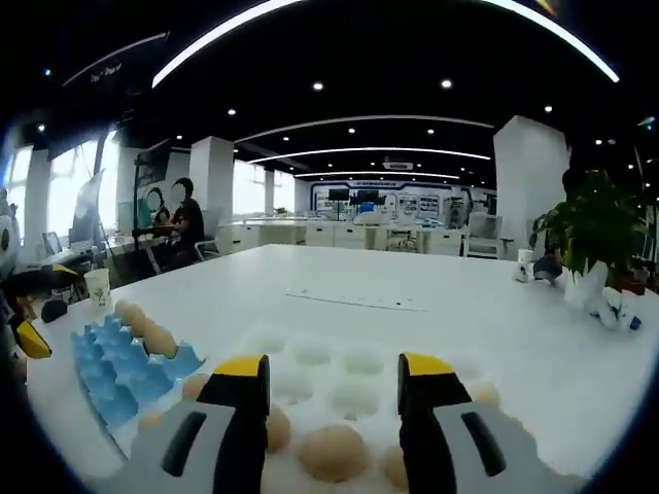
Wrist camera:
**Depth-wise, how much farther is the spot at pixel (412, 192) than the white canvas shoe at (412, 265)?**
No white canvas shoe in view, so I can't say.

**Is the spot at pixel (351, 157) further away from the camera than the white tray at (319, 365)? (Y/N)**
Y

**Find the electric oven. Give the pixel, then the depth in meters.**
The camera can't see the electric oven from here.

